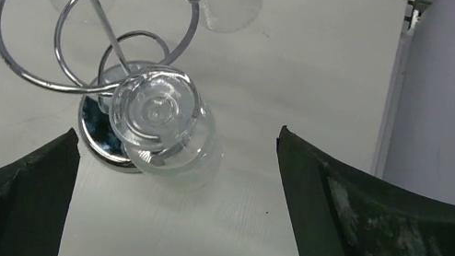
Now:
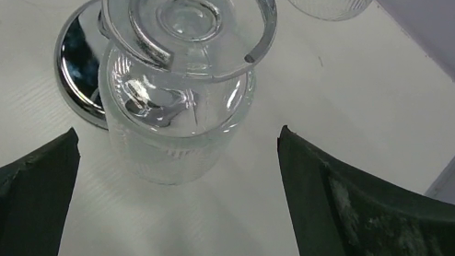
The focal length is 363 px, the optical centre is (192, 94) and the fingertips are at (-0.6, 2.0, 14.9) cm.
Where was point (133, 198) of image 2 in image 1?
[189, 207]
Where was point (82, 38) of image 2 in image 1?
[95, 119]
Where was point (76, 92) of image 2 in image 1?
[111, 158]
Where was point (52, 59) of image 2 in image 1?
[84, 144]
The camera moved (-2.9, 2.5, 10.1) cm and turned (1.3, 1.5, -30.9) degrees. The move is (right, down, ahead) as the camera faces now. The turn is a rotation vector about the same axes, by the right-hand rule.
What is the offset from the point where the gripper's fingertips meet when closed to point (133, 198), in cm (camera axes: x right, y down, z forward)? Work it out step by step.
Match in image 1: (189, 207)
Lens distortion: small, but the shift is too small to rely on once the turn is undone
Depth by eye ≈ 32.0 cm
Right of the camera = (x - centre x) × depth / focal length = (133 - 192) × 32.0 / 363 = -5.2 cm
Down from the camera = (y - centre y) × depth / focal length = (198 - 94) × 32.0 / 363 = 9.2 cm
Offset = (right, down, depth) - fingertips = (-5.2, 9.2, 32.0) - (-0.6, 2.0, 14.9) = (-4.6, 7.2, 17.1) cm
If I closed now, would that point be between the fingertips? no
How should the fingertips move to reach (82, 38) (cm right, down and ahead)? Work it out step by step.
Match in image 1: (95, 119)
Lens distortion: small
With the camera's turn undone = (95, 119) rotated by (-1.3, -1.5, 30.9) degrees = (84, 71)
Disparity in y = 71 - 38 = 33 px
Pixels from centre = 71 - 94 = -23 px
Depth = (focal length × move down - pixels from centre × move ahead) / disparity = (363 × 2.5 - (-23) × 10.1) / 33 = (907.5 - (-232.3)) / 33 = 1139.8 / 33 = 34.5 cm
Right of the camera = (x - centre x) × depth / focal length = (82 - 192) × 34.5 / 363 = -10.5 cm
Down from the camera = (y - centre y) × depth / focal length = (38 - 94) × 34.5 / 363 = -5.3 cm
Offset = (right, down, depth) - fingertips = (-10.5, -5.3, 34.5) - (-0.6, 2.0, 14.9) = (-9.9, -7.3, 19.6) cm
If I closed now, would that point be between the fingertips? no
